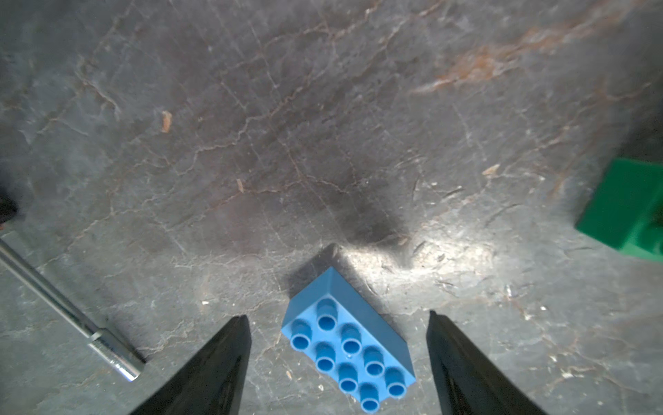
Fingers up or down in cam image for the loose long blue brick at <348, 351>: Down.
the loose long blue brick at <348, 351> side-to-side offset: 0.6 cm to the right.
